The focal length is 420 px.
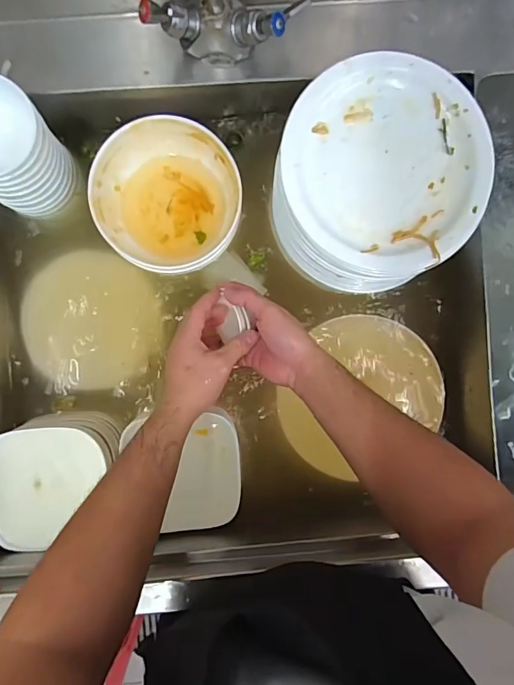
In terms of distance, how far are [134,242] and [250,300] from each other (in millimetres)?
202

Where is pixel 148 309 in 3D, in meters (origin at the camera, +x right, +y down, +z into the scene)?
(-0.144, -0.044, 0.566)

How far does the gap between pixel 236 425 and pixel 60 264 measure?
32.2cm

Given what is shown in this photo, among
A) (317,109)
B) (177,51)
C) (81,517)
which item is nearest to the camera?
(81,517)

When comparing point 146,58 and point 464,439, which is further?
point 464,439

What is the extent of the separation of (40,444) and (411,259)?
50.1 cm

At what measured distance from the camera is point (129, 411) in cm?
56.2

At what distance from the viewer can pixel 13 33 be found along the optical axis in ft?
1.574

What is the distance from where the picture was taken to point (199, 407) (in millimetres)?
452

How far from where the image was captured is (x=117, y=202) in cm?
57.3

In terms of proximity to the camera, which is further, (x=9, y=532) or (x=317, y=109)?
(x=9, y=532)

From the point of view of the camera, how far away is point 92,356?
56.6cm

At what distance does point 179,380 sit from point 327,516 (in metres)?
0.254

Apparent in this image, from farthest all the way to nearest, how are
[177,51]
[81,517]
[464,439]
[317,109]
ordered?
1. [464,439]
2. [177,51]
3. [317,109]
4. [81,517]

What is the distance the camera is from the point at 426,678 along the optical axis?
217 mm

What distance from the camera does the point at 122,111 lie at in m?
0.544

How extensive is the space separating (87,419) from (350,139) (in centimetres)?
46.2

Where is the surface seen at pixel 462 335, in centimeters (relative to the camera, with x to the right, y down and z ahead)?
(27.4, -1.0, 56.7)

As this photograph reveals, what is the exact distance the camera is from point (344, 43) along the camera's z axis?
50.0cm

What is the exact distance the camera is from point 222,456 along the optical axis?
0.557m

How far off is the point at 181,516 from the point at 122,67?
1.789 ft

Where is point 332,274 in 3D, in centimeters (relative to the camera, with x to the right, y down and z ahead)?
(9.2, -8.3, 51.7)

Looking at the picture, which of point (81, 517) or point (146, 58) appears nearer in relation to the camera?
point (81, 517)
